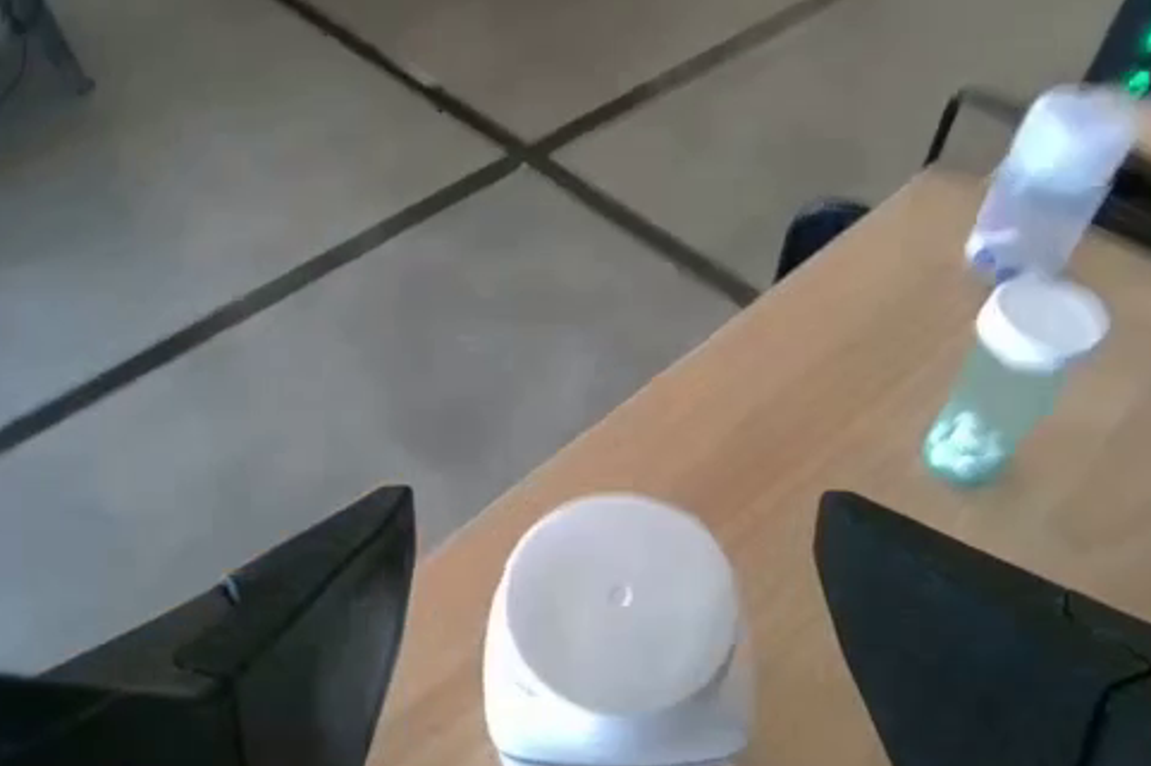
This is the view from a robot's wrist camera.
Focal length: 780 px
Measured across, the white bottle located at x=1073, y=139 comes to 3.4 cm.
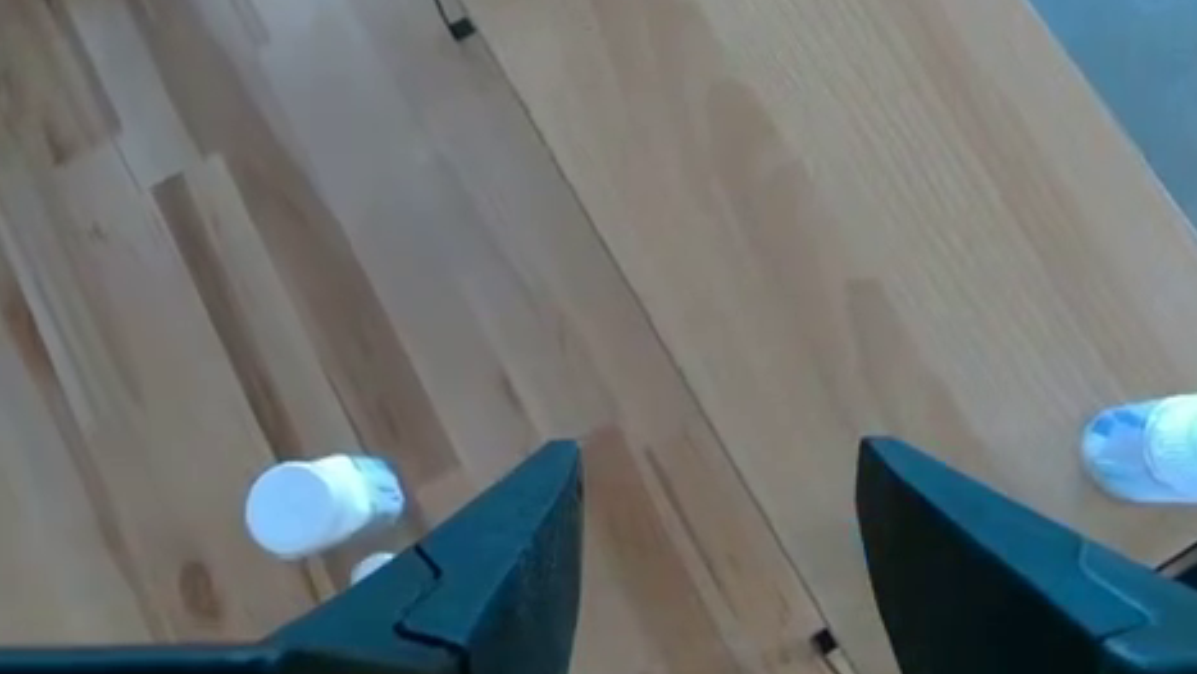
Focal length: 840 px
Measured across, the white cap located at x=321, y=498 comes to 3.9 cm.
